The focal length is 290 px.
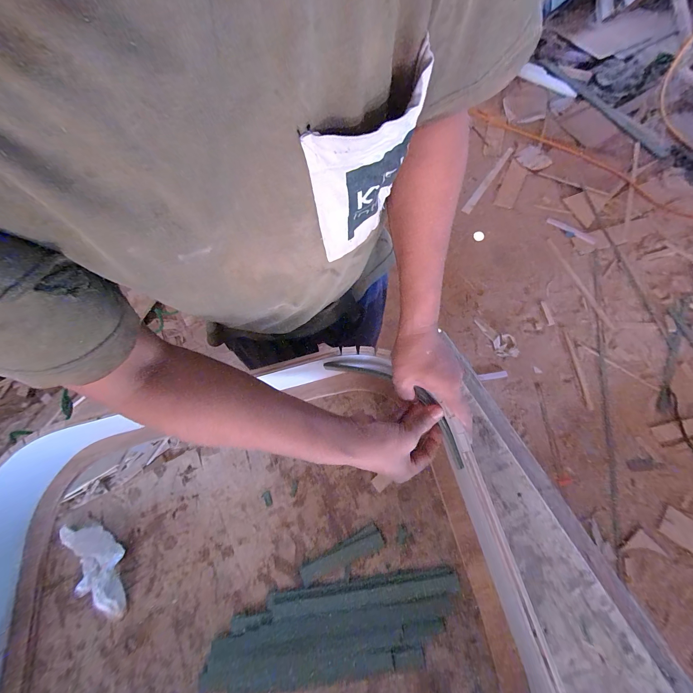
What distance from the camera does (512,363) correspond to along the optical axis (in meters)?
1.269

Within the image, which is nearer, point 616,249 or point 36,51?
point 36,51

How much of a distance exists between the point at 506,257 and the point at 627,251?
48.8 centimetres

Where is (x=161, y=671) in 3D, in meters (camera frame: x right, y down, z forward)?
(-0.241, 0.422, 0.380)

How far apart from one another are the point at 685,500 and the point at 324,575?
1.333 m

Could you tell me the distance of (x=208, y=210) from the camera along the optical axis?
19.6 centimetres

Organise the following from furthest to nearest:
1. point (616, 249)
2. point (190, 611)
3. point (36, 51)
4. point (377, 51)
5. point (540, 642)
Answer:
point (616, 249)
point (190, 611)
point (540, 642)
point (377, 51)
point (36, 51)

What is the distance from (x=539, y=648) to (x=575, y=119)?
2.353 meters

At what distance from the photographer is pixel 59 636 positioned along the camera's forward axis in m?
0.395

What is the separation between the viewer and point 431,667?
0.354 meters

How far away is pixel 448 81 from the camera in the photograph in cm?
24.2

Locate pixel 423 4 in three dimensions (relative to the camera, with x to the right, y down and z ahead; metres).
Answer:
(0.046, -0.204, 0.174)

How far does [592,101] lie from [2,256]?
2455 mm

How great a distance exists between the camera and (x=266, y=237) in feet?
0.788

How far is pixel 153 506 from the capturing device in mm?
455

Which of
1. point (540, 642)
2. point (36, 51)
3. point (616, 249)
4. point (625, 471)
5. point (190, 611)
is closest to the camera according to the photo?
point (36, 51)

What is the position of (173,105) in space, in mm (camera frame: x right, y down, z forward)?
(-82, -114, 138)

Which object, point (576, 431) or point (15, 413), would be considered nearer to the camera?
point (576, 431)

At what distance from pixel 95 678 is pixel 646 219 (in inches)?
87.75

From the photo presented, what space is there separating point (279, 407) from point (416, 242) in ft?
0.798

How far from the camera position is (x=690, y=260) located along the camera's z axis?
4.036 ft

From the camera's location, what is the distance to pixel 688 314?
1.164 m

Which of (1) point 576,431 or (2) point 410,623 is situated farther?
(1) point 576,431
